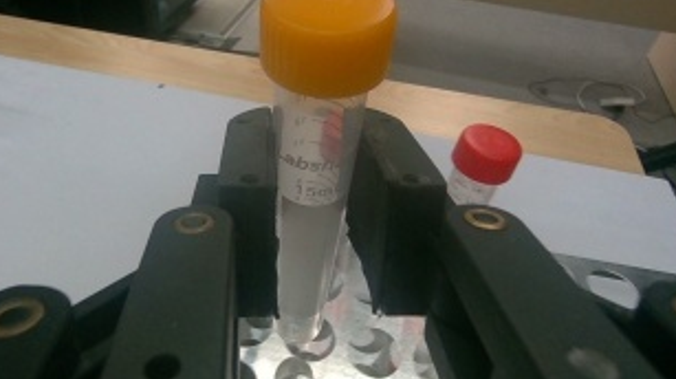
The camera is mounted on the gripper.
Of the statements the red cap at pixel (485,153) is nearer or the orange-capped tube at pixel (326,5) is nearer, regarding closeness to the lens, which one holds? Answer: the orange-capped tube is nearer
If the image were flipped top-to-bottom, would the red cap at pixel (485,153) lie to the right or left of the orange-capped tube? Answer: right
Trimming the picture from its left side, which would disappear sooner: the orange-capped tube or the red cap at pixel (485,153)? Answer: the orange-capped tube
